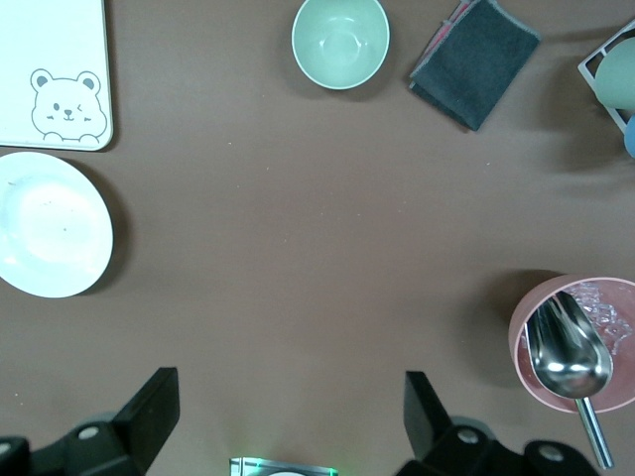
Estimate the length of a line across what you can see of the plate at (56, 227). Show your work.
Actual span ~ 21.9 cm
Edges: (56, 158), (56, 297)
Span in the image = 297 - 158 = 139 px
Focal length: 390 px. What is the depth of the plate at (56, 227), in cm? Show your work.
Depth = focal length * actual span / span in the image = 390 * 21.9 / 139 = 61.4 cm
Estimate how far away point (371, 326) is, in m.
0.613
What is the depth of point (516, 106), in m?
0.524
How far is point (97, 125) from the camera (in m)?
0.566
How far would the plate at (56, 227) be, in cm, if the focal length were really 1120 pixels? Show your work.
Depth = focal length * actual span / span in the image = 1120 * 21.9 / 139 = 176.5 cm
